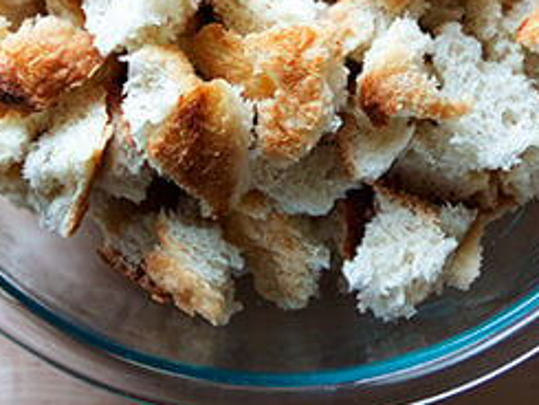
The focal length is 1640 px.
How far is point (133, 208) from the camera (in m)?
0.509
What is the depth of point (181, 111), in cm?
45.5
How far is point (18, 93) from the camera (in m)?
0.471
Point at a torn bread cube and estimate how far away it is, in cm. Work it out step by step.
Location: (487, 117)
Endpoints: (441, 29), (529, 194)
Apparent size = sqrt((529 - 441)^2 + (194 - 29)^2) = 187 px
Physical size ≈ 5.6 cm
Distance = focal length * physical size / apparent size = 1640 * 5.6 / 187 = 49.1 cm
